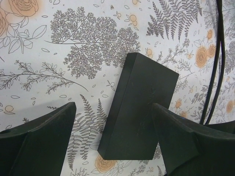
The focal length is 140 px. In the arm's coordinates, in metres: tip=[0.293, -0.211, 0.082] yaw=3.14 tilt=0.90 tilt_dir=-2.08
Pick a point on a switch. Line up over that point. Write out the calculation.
Switch: pixel (139, 110)
Spot straight below the gripper: (90, 97)
Gap right in the picture: about 0.068 m
Gap up in the picture: about -0.023 m
Picture right, in the arm's axes = (cos(yaw), sin(yaw)) = (cos(3.14), sin(3.14)) = (-1.000, 0.002)
Picture up, in the arm's axes = (-sin(yaw), cos(yaw)) = (-0.002, -1.000)
Move = gap right * picture right + gap up * picture up = 0.068 * (-1.000, 0.002) + (-0.023) * (-0.002, -1.000) = (-0.068, 0.023) m
Goal = tip + move = (0.293, -0.211) + (-0.068, 0.023) = (0.225, -0.188) m
Distance to move = sqrt((-0.068)^2 + 0.023^2) = 0.072 m
Lined up before moving (within 0.02 m)? 0.072 >= 0.02, so no
